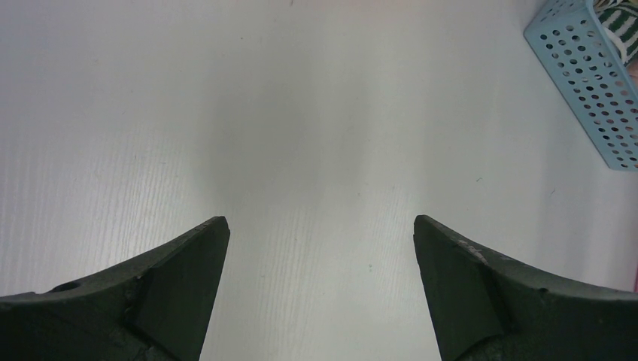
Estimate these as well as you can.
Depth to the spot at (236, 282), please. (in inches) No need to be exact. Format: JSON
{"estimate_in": 12}
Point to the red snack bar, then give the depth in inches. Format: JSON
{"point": null, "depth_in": null}
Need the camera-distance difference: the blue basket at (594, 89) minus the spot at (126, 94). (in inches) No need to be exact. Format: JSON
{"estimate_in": 5}
